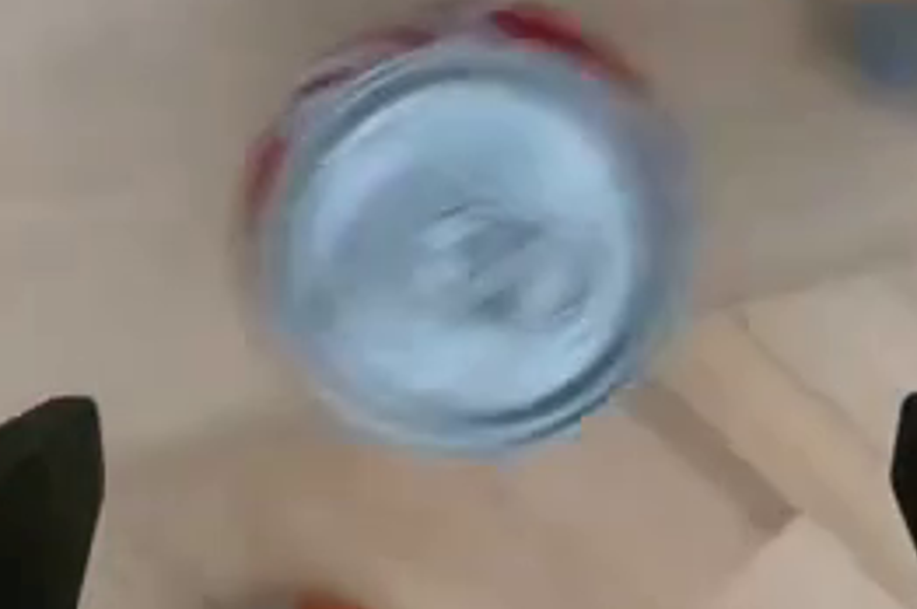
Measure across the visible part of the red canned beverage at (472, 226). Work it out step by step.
Real size: about 5.7 cm
Edges: (291, 355), (649, 102)
Size in the image = sqrt((649 - 291)^2 + (355 - 102)^2) = 438 px
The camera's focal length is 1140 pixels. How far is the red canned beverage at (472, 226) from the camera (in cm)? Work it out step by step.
Distance from the camera = focal length * real size / size in the image = 1140 * 5.7 / 438 = 14.8 cm
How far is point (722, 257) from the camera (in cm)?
27.0
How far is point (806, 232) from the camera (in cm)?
26.9
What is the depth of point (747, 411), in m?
0.32
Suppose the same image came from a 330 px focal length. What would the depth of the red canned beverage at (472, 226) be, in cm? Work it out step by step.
Distance from the camera = focal length * real size / size in the image = 330 * 5.7 / 438 = 4.3 cm
